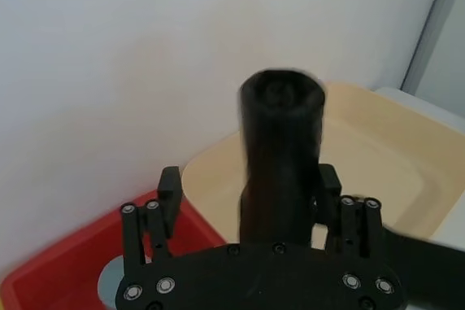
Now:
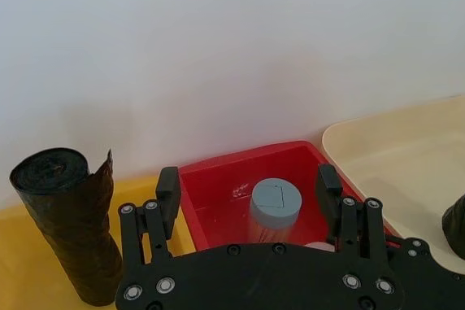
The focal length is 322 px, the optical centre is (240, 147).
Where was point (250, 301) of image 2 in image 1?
on the gripper
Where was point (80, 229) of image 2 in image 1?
out of view
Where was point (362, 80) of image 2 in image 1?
[209, 106]
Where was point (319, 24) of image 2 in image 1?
[128, 68]
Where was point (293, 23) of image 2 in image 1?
[94, 76]
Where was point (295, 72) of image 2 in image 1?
[122, 123]
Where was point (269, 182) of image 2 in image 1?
[119, 259]
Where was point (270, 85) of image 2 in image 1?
[96, 146]
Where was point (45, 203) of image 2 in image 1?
out of view
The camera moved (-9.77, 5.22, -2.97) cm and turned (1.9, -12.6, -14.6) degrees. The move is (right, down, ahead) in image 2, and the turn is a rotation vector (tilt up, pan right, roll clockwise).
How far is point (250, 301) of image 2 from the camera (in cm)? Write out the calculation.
Same point in image 1: it moves with the camera, so can't triangulate
Estimated depth ≈ 9.2 cm
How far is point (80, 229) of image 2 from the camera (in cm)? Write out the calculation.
Same point in image 1: out of view, so can't triangulate
Estimated depth ≈ 22.7 cm
